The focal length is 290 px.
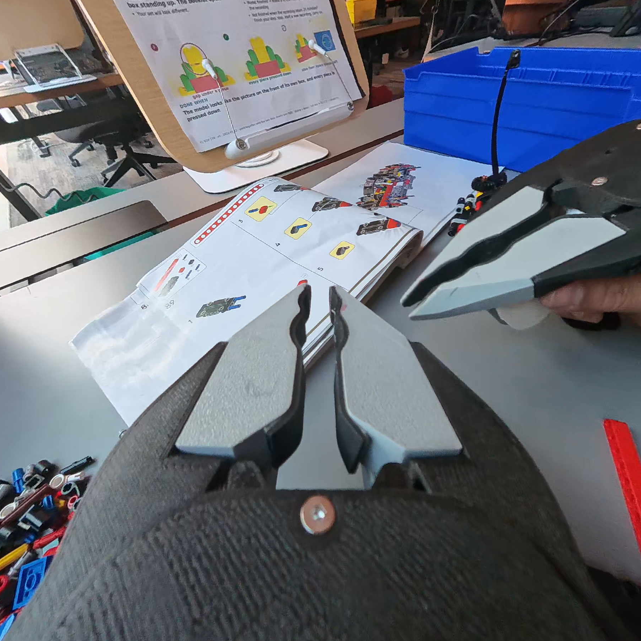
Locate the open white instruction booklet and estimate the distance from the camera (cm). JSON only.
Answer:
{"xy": [260, 254], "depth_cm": 28.1}

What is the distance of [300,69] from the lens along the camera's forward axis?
0.383 m

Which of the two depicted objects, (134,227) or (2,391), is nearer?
(2,391)

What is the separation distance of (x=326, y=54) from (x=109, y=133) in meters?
2.047

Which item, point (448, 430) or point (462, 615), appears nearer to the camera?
point (462, 615)

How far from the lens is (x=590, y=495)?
0.506 feet

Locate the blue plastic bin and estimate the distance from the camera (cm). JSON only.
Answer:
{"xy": [534, 109], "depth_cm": 33.8}

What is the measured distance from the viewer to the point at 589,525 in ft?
0.480

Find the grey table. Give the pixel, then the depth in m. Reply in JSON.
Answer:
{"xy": [460, 361], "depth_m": 0.212}

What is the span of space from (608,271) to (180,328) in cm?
27.7

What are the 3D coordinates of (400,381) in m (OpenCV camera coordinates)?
(0.023, 0.017, 0.081)

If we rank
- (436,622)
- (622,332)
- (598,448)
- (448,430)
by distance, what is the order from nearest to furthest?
(436,622), (448,430), (598,448), (622,332)

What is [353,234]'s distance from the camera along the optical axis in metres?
0.275

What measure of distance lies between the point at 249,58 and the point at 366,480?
18.22 inches

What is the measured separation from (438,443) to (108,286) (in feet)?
1.157

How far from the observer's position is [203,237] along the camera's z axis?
30.4 centimetres

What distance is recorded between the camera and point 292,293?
0.122 m

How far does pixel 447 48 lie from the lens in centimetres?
69.3

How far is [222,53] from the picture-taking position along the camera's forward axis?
1.081 feet

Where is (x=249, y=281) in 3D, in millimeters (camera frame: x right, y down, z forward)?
(-66, -37, 267)
